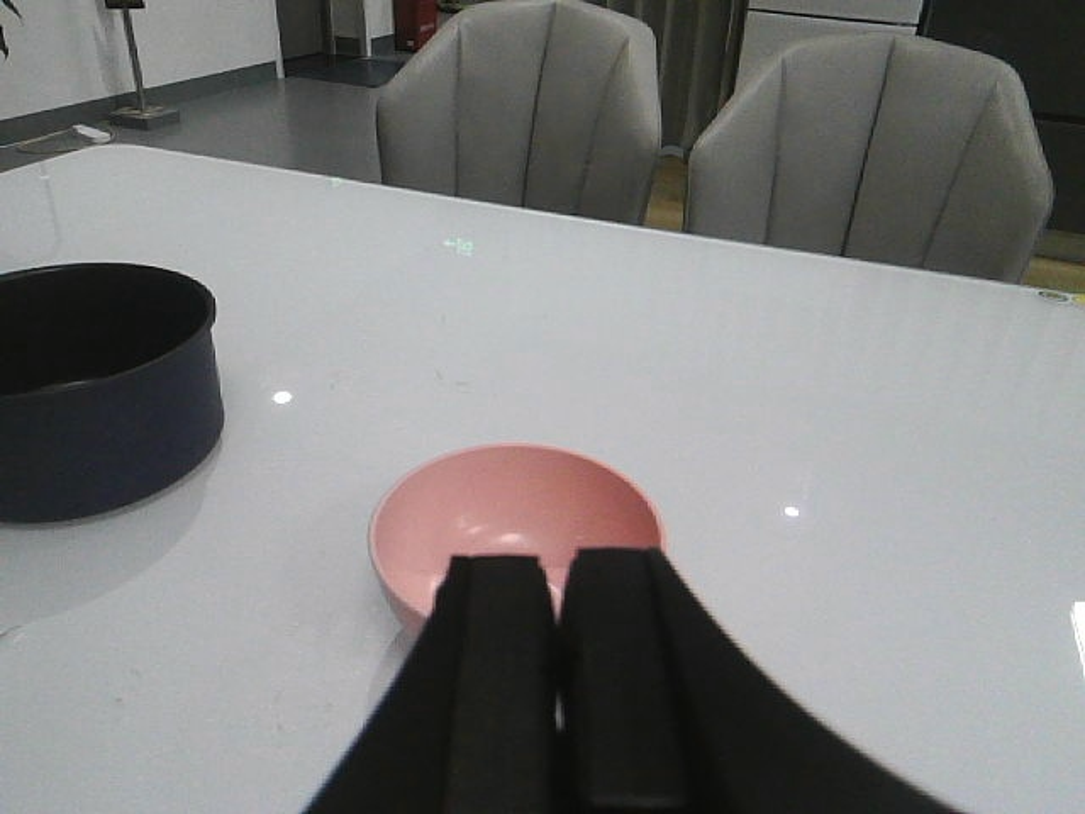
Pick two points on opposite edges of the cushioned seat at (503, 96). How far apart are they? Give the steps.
Physical span: about 43.5 cm
Edges: (394, 79), (658, 120)
Apparent span = sqrt((658 - 394)^2 + (120 - 79)^2) = 267 px
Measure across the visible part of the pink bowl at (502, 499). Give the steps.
Physical span: about 13.6 cm
Edges: (370, 552), (650, 502)
Apparent span = sqrt((650 - 370)^2 + (552 - 502)^2) = 284 px
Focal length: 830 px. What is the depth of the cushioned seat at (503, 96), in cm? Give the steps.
Distance from the camera = focal length * physical span / apparent span = 830 * 43.5 / 267 = 135.2 cm
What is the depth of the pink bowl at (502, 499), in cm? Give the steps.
Distance from the camera = focal length * physical span / apparent span = 830 * 13.6 / 284 = 39.7 cm
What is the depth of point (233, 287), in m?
0.73
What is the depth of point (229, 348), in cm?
63.4
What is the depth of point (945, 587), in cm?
44.7
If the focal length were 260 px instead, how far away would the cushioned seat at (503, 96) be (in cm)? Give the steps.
Distance from the camera = focal length * physical span / apparent span = 260 * 43.5 / 267 = 42.4 cm
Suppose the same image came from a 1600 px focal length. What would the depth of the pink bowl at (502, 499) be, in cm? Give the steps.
Distance from the camera = focal length * physical span / apparent span = 1600 * 13.6 / 284 = 76.6 cm
